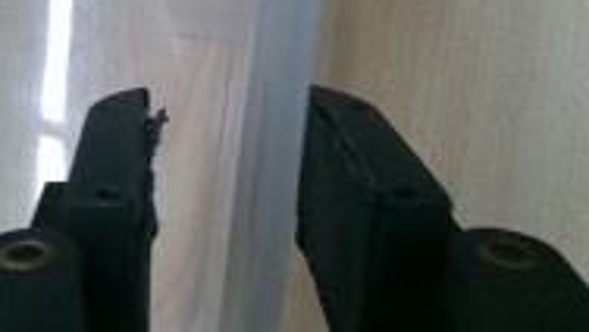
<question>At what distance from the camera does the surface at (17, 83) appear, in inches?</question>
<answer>7 in</answer>
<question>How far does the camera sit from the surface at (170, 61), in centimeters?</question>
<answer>17 cm</answer>
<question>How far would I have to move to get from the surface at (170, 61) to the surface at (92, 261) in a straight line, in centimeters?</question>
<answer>11 cm</answer>
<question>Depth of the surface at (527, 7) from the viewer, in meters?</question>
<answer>0.18 m</answer>
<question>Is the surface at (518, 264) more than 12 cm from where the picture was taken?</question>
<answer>no</answer>
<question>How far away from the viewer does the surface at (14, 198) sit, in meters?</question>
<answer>0.17 m</answer>
